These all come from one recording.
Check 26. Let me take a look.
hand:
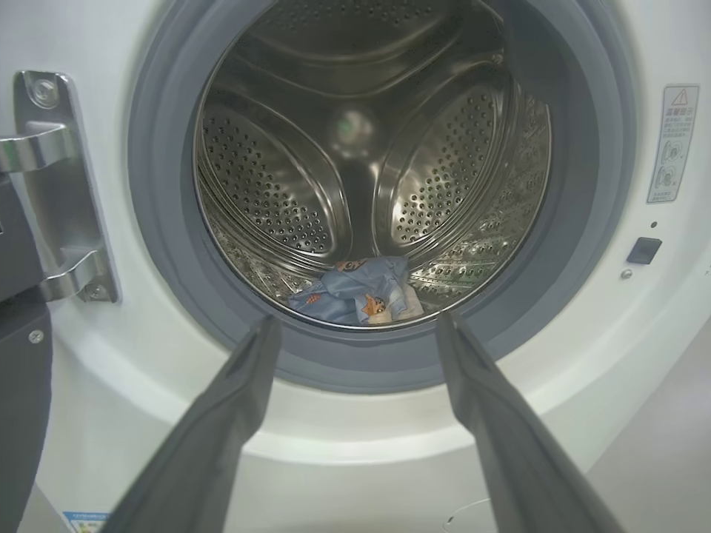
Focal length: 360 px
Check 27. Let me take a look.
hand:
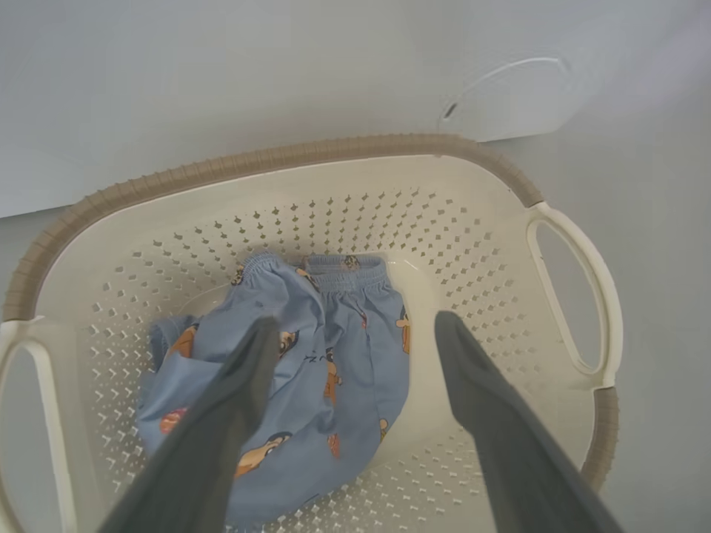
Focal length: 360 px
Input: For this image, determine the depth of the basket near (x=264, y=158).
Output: Roughly 21.3 cm
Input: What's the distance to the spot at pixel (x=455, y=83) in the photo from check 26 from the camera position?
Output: Roughly 52.9 cm
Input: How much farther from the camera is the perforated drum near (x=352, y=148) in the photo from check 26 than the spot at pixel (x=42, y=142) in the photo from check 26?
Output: Roughly 37.7 cm
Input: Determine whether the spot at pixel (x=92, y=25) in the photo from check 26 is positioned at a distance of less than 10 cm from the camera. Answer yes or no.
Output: No
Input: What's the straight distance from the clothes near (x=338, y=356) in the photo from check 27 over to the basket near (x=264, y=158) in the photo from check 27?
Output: Roughly 17.6 cm
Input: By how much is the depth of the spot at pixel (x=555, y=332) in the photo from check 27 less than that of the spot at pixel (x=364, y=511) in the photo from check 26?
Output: 17.9 cm
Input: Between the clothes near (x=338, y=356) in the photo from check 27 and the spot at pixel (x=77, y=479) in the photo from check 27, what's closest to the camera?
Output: The spot at pixel (x=77, y=479) in the photo from check 27
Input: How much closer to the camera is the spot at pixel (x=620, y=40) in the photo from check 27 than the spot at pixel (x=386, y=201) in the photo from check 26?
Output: 34.1 cm
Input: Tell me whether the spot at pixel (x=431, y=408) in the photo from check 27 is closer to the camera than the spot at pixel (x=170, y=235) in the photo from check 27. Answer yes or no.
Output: No
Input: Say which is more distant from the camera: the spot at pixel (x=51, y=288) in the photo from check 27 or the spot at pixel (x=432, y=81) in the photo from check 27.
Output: The spot at pixel (x=432, y=81) in the photo from check 27
